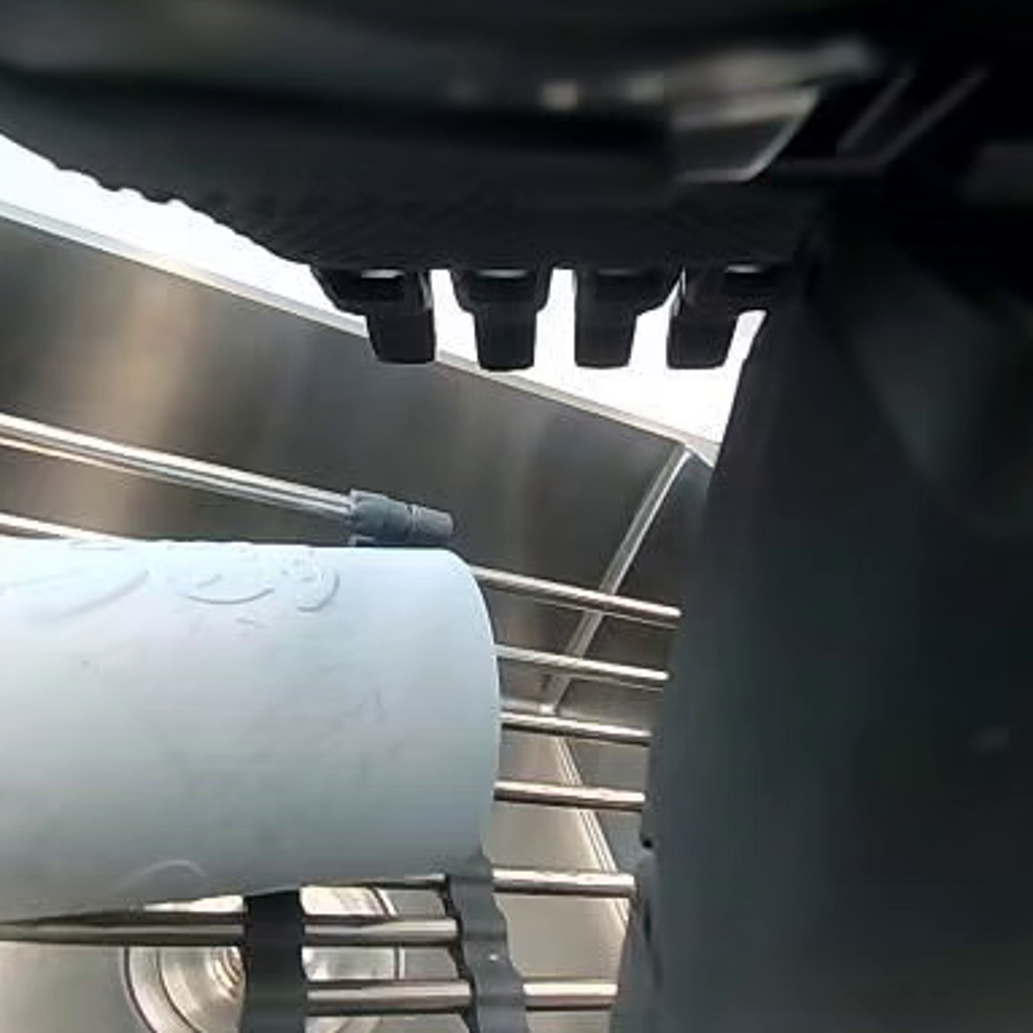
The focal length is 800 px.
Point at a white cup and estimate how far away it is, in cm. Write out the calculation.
Position in the image: (122, 724)
Edges: (183, 543), (183, 899)
Size in pixels = 899 - 543 = 356 px
Real size: about 6.7 cm
Distance = focal length * real size / size in pixels = 800 * 6.7 / 356 = 15.1 cm
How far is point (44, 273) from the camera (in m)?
0.334
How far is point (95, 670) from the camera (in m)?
0.142
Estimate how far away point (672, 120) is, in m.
0.049
